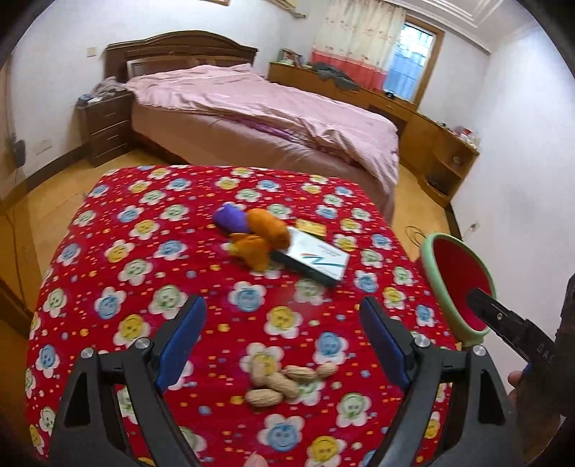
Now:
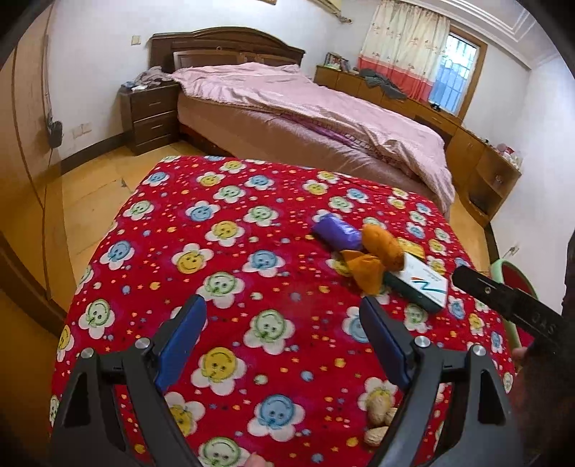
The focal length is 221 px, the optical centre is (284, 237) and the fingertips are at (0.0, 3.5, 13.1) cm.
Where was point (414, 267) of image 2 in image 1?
[306, 243]
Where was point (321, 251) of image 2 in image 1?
[219, 237]
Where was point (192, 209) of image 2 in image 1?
[122, 213]
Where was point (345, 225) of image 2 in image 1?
[239, 212]
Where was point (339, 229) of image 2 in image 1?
[232, 216]
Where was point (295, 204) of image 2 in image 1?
[205, 200]
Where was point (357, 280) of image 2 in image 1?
[245, 258]
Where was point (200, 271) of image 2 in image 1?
[123, 260]
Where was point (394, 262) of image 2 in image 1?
[277, 240]
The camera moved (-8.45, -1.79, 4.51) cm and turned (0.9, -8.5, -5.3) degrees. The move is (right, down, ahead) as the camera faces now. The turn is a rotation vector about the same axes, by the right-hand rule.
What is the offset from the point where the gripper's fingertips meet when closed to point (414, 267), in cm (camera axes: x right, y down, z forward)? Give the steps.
Match in image 1: (306, 243)
Lens distortion: too large to triangulate
Estimated depth ≈ 22.7 cm
Right of the camera ≈ 15.3 cm
Down from the camera ≈ 3.5 cm
From the fingertips = (right, down, depth) - fingertips = (15.3, 3.5, 22.7) - (0.0, 3.5, 13.1) = (15.3, 0.0, 9.6) cm
Would the fingertips close on that exact spot? no
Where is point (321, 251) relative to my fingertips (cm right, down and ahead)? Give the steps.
Match in image 1: (219, 237)
Lens distortion: small
Corrected for the turn = (219, 237) rotated by (-0.9, 8.5, 5.3) degrees = (253, 236)
Parallax in x = 253 - 321 = -68 px
Pixels from centre = 253 - 284 = -31 px
Depth = (focal length · move right - pixels from centre · move ahead) / parallax = (221 · (-8.45) - (-31) · 4.51) / (-68) = (-1867.45 - (-139.81)) / (-68) = -1727.64 / (-68) = 25.4 cm
Right of the camera = (x - centre x) · depth / focal length = (321 - 284) · 25.4 / 221 = 4.3 cm
Down from the camera = (y - centre y) · depth / focal length = (251 - 237) · 25.4 / 221 = 1.6 cm
From the fingertips = (right, down, depth) - fingertips = (4.3, 1.6, 25.4) - (0.0, 3.5, 13.1) = (4.3, -1.9, 12.3) cm
Would the fingertips close on that exact spot? no
